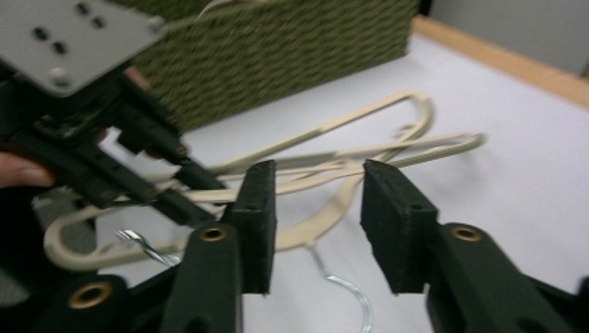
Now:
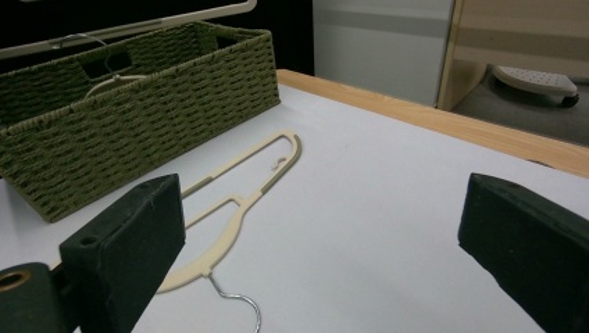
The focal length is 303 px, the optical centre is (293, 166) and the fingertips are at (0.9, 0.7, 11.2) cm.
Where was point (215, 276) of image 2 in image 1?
[319, 251]
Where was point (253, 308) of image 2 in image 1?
[360, 303]
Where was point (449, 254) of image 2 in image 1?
out of view
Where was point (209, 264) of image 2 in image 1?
[314, 234]
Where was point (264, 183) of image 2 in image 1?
[384, 152]
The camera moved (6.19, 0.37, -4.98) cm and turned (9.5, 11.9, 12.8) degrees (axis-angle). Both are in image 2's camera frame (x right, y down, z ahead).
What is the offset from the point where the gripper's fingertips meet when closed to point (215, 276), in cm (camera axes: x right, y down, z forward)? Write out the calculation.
In image 1: (319, 251)
Lens distortion: small
Corrected for the turn = (319, 251) rotated by (-9.5, -11.9, -12.8) degrees = (281, 306)
Disparity in x = 281 - 215 = 66 px
Pixels from centre = 281 - 293 = -12 px
Depth = (focal length * move right - pixels from centre * move ahead) / disparity = (303 * 6.19 - (-12) * (-4.98)) / 66 = (1875.57 - 59.76) / 66 = 1815.81 / 66 = 27.5 cm
Right of the camera = (x - centre x) * depth / focal length = (215 - 293) * 27.5 / 303 = -7.1 cm
Down from the camera = (y - centre y) * depth / focal length = (276 - 166) * 27.5 / 303 = 10.0 cm
Offset = (right, down, depth) - fingertips = (-7.1, 10.0, 27.5) - (0.9, 0.7, 11.2) = (-8.0, 9.3, 16.3) cm
Between the fingers? no
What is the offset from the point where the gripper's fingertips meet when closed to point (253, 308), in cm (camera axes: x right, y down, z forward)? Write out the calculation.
In image 1: (360, 303)
Lens distortion: small
Corrected for the turn = (360, 303) rotated by (-9.5, -11.9, -12.8) degrees = (335, 349)
Disparity in x = 335 - 253 = 82 px
Pixels from centre = 335 - 293 = 42 px
Depth = (focal length * move right - pixels from centre * move ahead) / disparity = (303 * 6.19 - 42 * (-4.98)) / 82 = (1875.57 - (-209.16)) / 82 = 2084.73 / 82 = 25.4 cm
Right of the camera: about -3.4 cm
Down from the camera: about 12.1 cm
Offset = (right, down, depth) - fingertips = (-3.4, 12.1, 25.4) - (0.9, 0.7, 11.2) = (-4.3, 11.4, 14.2) cm
Between the fingers? no
